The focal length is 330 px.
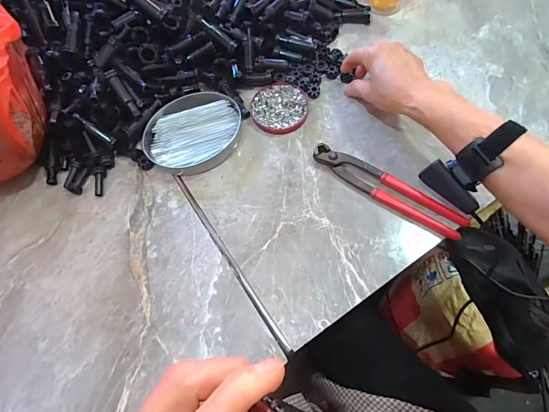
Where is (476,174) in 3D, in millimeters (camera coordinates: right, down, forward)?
(207, -33, 340)

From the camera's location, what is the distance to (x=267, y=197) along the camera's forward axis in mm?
427

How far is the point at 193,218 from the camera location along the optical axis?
0.42 metres

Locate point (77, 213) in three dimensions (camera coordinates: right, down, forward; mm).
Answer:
(-261, 10, 439)

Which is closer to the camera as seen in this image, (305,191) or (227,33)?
(305,191)

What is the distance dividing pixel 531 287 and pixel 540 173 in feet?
1.09

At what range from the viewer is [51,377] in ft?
1.17

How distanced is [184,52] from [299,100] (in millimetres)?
181

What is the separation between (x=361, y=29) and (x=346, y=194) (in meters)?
0.30

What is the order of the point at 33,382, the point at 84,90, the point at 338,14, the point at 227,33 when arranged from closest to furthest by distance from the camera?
the point at 33,382, the point at 84,90, the point at 227,33, the point at 338,14

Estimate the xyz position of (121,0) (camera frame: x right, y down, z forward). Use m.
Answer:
(-0.218, -0.293, 0.472)

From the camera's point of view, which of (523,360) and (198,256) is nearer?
(198,256)

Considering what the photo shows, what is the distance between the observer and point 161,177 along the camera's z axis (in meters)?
0.45

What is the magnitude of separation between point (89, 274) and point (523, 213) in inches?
18.76

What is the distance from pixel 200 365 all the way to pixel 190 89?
415 mm

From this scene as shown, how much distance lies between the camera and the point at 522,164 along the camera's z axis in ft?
1.01

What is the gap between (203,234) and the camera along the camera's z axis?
0.41 m

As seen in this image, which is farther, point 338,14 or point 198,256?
point 338,14

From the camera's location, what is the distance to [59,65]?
1.452ft

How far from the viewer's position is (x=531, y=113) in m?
0.45

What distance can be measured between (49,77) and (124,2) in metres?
0.15

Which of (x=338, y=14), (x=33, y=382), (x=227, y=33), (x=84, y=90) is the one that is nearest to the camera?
(x=33, y=382)

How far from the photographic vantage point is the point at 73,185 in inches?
17.25
